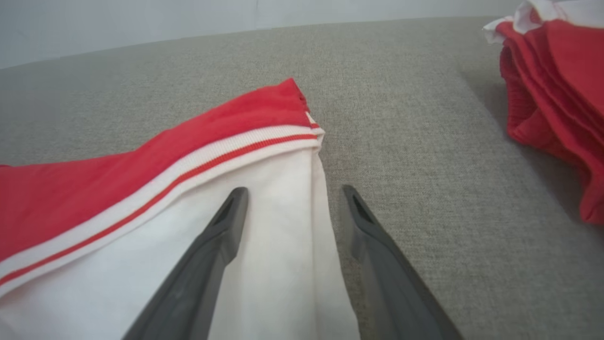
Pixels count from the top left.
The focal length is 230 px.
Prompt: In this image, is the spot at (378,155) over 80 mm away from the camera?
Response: yep

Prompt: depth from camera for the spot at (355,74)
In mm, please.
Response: 192 mm

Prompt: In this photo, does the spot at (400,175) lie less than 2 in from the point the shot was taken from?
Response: nope

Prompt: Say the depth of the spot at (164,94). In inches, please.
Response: 7.2 in

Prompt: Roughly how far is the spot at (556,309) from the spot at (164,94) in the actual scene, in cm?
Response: 25.7 cm

